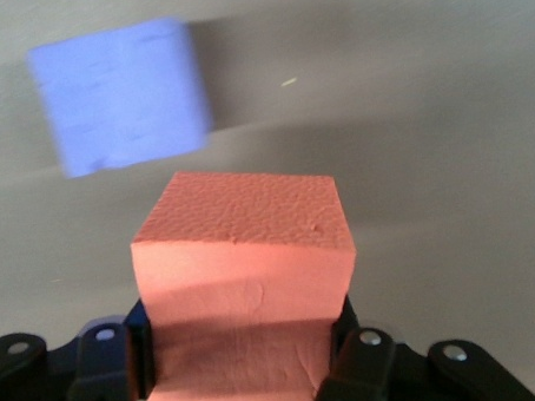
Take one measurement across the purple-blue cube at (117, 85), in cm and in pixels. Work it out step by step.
True size ≈ 5.8 cm
Opposite edges: (105, 31), (136, 163)
Size in pixels = √((136 - 105)² + (163 - 31)²) = 136 px
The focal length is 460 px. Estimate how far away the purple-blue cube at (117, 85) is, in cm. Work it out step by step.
Distance = focal length × true size / size in pixels = 460 × 5.8 / 136 = 19.6 cm
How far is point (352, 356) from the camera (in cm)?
10.7
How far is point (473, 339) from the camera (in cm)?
31.3
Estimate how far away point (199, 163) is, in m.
0.267
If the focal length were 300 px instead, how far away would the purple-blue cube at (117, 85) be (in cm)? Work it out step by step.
Distance = focal length × true size / size in pixels = 300 × 5.8 / 136 = 12.8 cm
